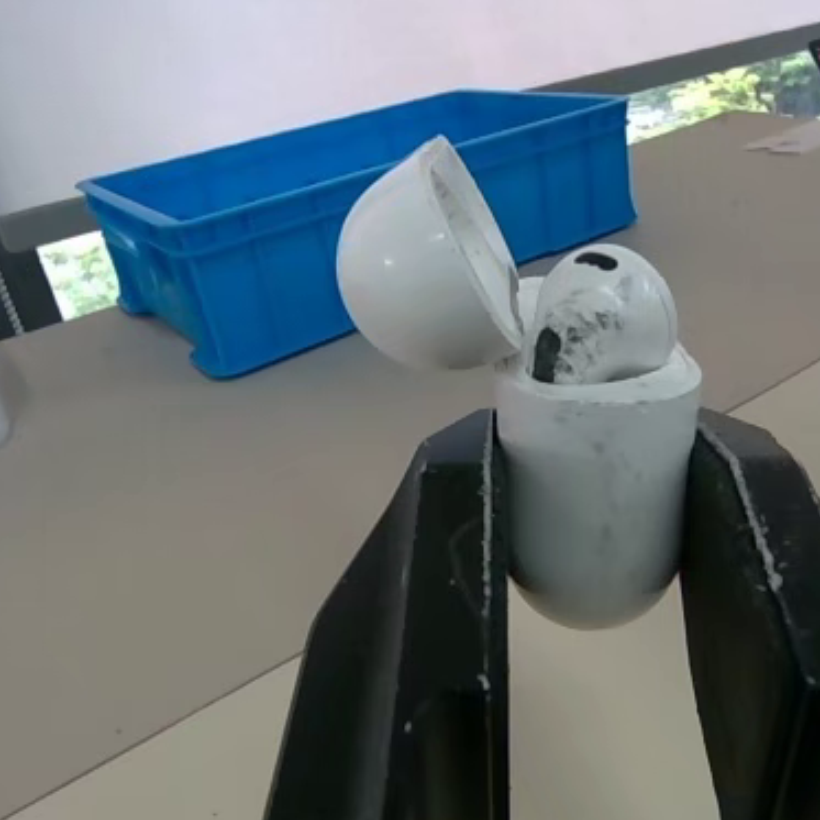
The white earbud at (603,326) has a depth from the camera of 8.0 cm.
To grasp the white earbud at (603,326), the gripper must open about 1.3 cm.
